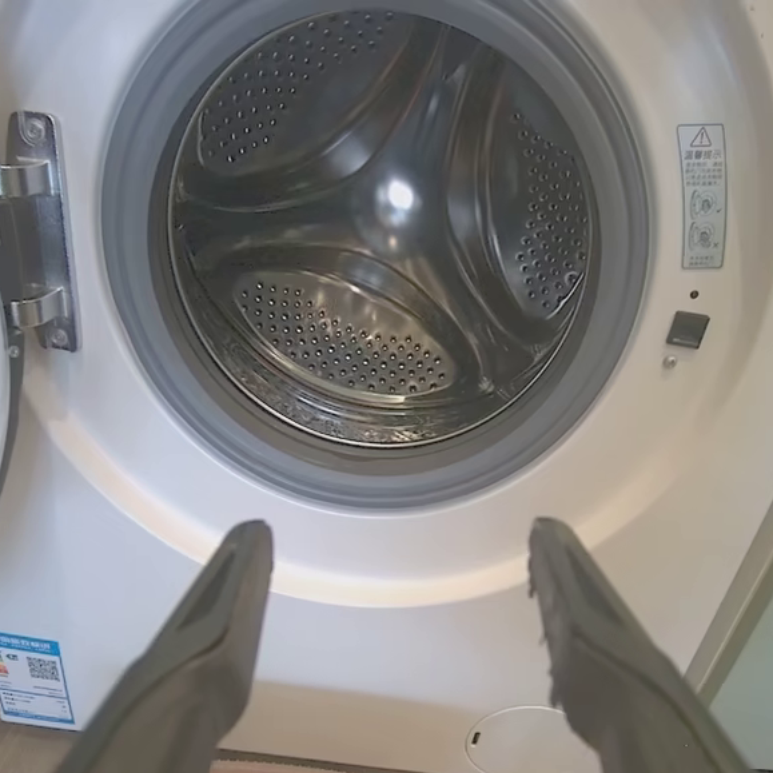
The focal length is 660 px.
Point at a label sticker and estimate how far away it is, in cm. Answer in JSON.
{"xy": [698, 135], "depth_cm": 36.6}
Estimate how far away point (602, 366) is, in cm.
43.4
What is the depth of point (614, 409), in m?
0.452
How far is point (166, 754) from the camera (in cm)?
7.0
